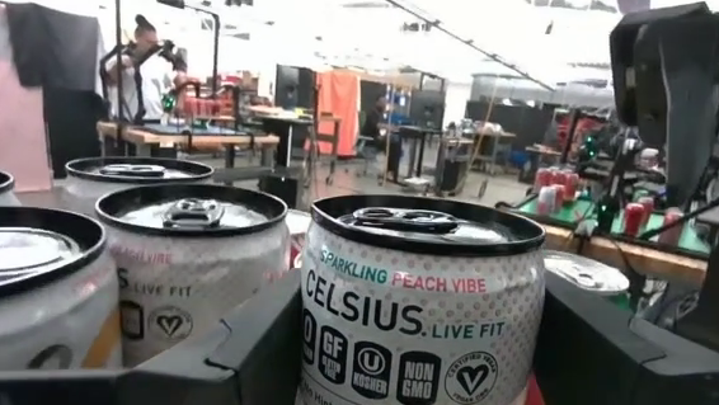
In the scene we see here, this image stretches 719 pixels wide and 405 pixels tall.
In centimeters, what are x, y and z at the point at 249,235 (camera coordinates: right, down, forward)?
(-2.9, 0.9, 11.0)

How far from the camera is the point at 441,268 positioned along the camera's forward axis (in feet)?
0.231

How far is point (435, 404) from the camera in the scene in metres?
0.071

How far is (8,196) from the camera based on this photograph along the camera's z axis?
120mm

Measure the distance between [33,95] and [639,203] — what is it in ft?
15.576

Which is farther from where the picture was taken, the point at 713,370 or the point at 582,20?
the point at 582,20

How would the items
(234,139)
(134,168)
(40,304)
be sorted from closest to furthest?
(40,304) < (134,168) < (234,139)

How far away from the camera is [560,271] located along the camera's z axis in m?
0.200

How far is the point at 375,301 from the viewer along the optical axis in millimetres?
71

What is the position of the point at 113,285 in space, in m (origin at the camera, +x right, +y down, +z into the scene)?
(-0.051, 0.017, 0.086)

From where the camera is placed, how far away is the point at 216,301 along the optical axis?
0.344 ft

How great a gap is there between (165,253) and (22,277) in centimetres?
3.0

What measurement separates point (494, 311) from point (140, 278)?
7.9 cm

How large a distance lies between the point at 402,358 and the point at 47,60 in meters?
4.874

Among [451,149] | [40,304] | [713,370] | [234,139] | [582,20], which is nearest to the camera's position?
[713,370]

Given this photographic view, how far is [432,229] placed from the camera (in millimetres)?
88

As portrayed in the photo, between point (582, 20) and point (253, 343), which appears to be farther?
point (582, 20)

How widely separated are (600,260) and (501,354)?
160.8 cm

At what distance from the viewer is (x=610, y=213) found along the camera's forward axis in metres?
1.542

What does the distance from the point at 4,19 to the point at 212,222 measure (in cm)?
498.4

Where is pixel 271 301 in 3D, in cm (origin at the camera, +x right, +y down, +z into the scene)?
(-1.8, 2.0, 8.3)

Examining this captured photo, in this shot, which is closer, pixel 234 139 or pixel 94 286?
pixel 94 286

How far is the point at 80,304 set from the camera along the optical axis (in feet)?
0.248
